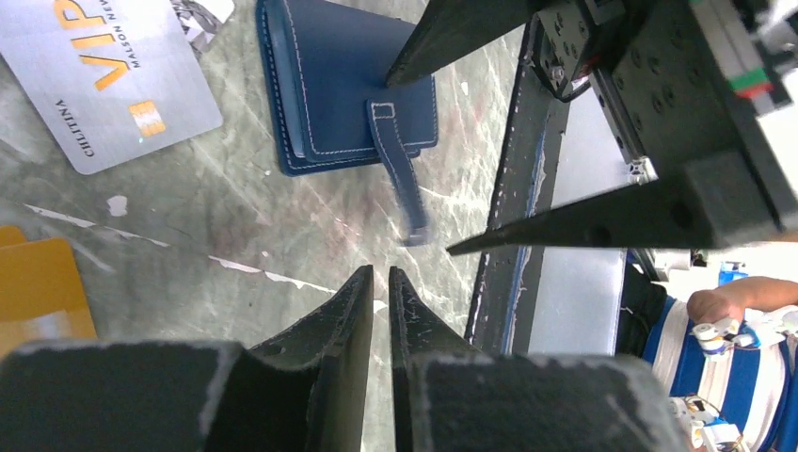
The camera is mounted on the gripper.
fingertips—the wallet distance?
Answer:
9 centimeters
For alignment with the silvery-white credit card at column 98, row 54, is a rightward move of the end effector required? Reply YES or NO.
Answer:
NO
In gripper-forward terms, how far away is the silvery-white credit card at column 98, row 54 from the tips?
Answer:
5 centimeters
